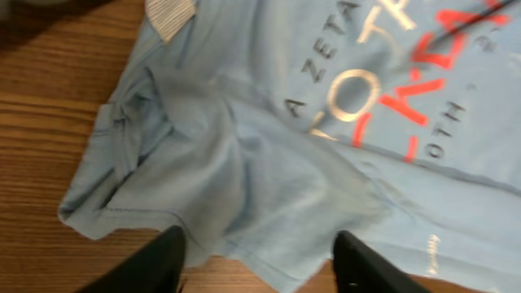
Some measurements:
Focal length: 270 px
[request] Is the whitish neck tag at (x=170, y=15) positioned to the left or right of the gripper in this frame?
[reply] Left, that's it.
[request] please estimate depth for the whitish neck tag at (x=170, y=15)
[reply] It's about 0.160 metres away.
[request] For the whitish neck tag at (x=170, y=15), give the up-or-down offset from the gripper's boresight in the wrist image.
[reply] Jog 0.074 metres up.
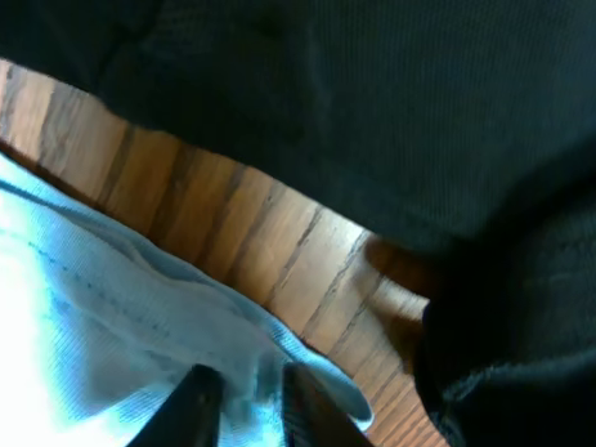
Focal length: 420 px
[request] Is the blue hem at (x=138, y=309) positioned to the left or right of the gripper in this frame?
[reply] Left, that's it.
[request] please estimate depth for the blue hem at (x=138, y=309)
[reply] It's about 0.088 metres away.
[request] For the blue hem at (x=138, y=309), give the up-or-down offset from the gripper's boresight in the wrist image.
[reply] Jog 0.020 metres up.
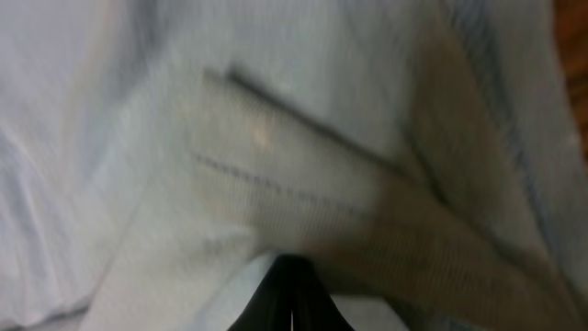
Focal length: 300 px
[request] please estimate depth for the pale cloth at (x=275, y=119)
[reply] It's about 0.082 metres away.
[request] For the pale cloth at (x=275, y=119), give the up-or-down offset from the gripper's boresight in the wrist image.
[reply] Jog 0.048 metres up.
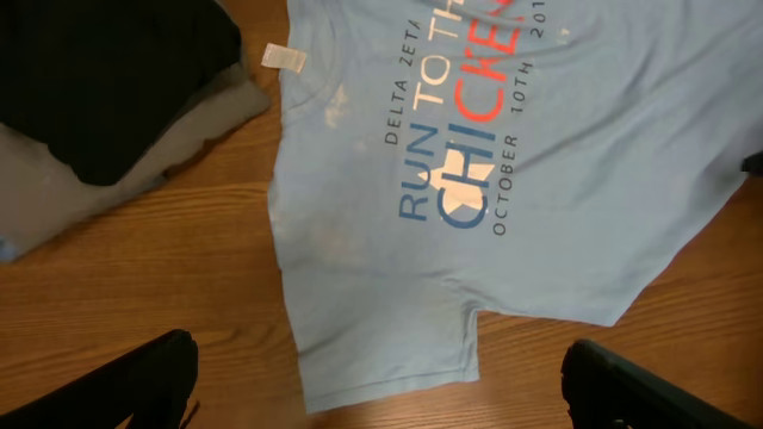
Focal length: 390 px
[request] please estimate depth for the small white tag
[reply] It's about 0.429 metres away.
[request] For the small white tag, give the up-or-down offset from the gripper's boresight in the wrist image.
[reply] Jog 0.042 metres up.
